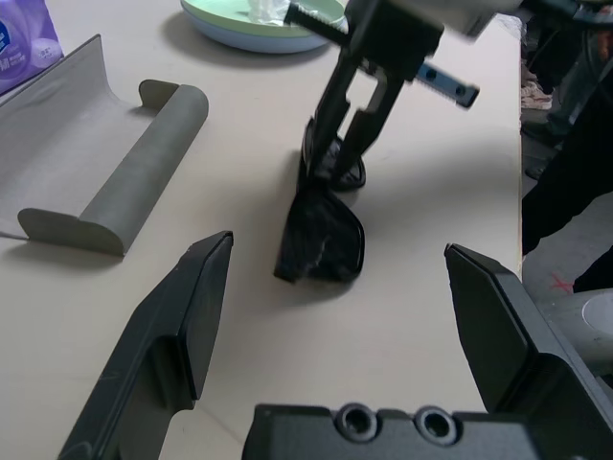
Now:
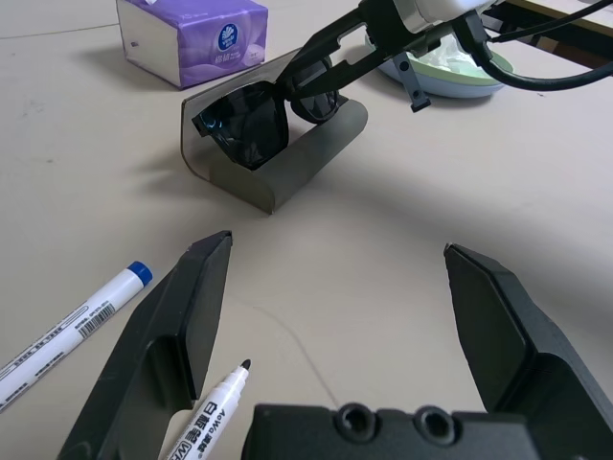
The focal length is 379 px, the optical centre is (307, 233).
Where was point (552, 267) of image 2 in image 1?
[429, 212]
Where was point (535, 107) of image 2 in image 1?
hidden
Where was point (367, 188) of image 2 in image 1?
[230, 185]
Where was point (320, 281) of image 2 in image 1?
hidden
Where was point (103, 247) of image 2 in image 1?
out of view
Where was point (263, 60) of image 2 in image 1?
[62, 56]
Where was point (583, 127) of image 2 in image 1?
hidden
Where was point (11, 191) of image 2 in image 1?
out of view
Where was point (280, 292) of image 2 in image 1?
hidden
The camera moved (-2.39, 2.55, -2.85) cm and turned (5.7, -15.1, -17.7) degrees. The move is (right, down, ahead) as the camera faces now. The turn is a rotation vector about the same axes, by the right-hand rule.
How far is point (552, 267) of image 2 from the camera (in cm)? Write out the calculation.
Match in image 1: (429, 212)
Lens distortion: small
Corrected for the turn = (429, 212) rotated by (-5.7, 15.1, 17.7) degrees = (546, 309)
Disparity in y = 309 - 267 = 42 px
Pixels from centre = 309 - 233 = 76 px
Depth = (focal length × move down - pixels from centre × move ahead) / disparity = (379 × 2.55 - 76 × (-2.85)) / 42 = (966.45 - (-216.6)) / 42 = 1183.05 / 42 = 28.2 cm
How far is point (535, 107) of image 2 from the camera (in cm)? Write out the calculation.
Match in image 1: hidden, so can't triangulate
Depth ≈ 48.6 cm
